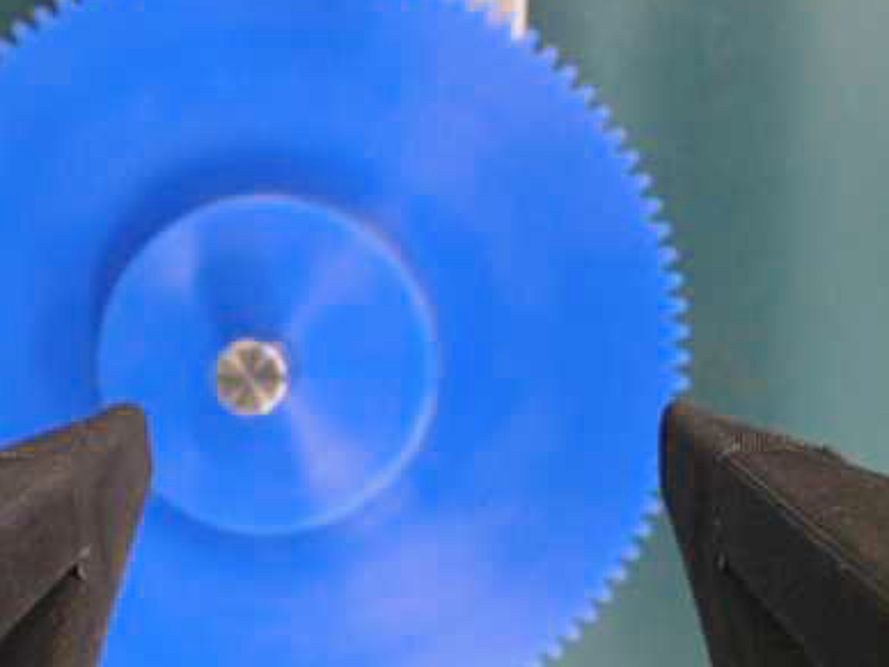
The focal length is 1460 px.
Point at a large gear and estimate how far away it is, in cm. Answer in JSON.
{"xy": [269, 195], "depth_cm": 25.6}
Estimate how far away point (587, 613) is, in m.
0.269
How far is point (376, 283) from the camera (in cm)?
25.7
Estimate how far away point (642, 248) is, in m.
0.262
